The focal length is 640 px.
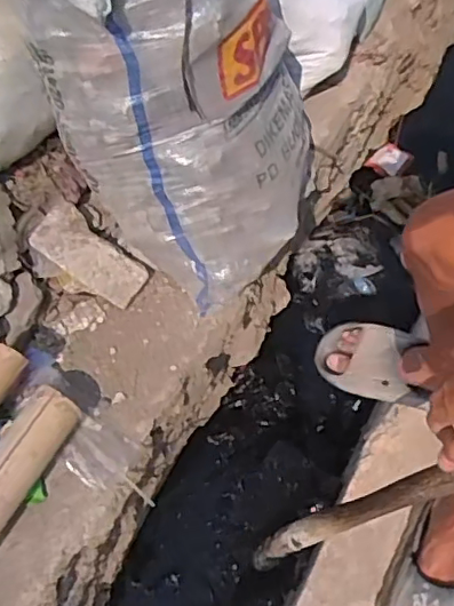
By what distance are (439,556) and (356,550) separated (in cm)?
16.1

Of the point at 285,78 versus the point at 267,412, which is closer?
the point at 285,78

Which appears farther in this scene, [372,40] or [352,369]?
[372,40]

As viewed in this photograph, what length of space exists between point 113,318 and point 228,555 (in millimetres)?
605

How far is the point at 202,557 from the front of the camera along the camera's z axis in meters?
1.345

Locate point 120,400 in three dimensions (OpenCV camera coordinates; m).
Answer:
(-0.173, 0.159, 1.033)

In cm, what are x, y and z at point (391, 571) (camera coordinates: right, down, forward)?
(27.9, 45.5, 107.2)

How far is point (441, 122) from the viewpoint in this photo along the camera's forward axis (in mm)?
2028

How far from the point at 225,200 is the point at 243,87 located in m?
0.174

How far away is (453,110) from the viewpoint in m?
2.049

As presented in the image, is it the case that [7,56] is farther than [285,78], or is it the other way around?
[285,78]

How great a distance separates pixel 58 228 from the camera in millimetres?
1048

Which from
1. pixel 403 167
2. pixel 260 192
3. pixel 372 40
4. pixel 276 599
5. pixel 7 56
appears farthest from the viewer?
pixel 403 167

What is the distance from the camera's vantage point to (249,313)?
51.66 inches

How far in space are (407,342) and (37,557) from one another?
0.669 metres

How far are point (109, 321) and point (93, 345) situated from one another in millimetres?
51

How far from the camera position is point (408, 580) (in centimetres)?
100.5

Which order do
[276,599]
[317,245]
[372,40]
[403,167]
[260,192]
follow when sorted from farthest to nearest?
1. [403,167]
2. [317,245]
3. [372,40]
4. [276,599]
5. [260,192]

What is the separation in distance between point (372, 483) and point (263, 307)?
1.368ft

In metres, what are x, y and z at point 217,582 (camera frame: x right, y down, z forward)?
(-0.019, 0.586, 1.328)

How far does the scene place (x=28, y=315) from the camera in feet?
3.415

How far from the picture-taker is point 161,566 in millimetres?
1323

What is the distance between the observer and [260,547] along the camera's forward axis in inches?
44.95
